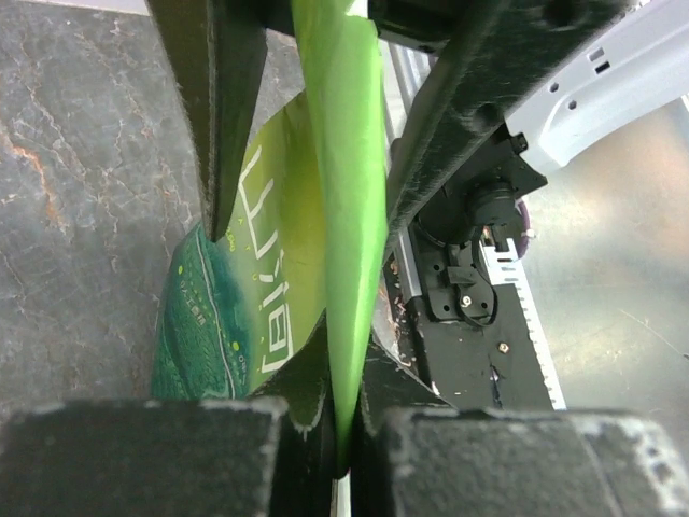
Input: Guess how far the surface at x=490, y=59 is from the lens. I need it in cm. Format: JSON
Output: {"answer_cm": 9.9}
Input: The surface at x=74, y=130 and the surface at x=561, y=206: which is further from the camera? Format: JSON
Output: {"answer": "surface at x=561, y=206"}
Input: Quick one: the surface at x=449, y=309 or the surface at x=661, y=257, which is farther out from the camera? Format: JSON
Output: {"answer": "surface at x=661, y=257"}
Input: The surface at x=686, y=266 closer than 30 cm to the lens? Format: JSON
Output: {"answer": false}
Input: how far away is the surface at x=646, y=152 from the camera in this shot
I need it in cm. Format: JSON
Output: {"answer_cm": 60.9}
